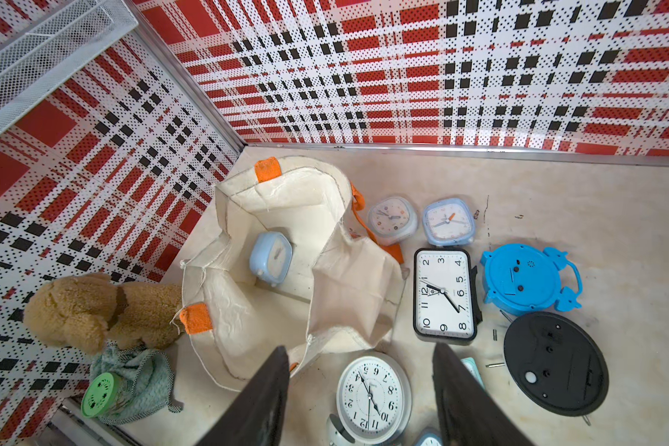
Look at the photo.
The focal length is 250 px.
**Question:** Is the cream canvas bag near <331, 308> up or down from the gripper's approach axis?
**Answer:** down

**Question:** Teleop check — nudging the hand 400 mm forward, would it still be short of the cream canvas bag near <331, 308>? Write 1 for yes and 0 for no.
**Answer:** 0

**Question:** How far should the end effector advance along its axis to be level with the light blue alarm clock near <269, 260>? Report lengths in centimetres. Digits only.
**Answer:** 35.6

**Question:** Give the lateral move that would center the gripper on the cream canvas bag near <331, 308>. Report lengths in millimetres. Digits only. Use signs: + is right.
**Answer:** -32

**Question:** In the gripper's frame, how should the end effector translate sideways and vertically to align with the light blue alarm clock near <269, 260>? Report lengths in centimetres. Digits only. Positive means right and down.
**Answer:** [-17.7, 20.6]

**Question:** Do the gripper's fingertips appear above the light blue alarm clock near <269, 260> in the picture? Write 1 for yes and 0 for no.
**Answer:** 0

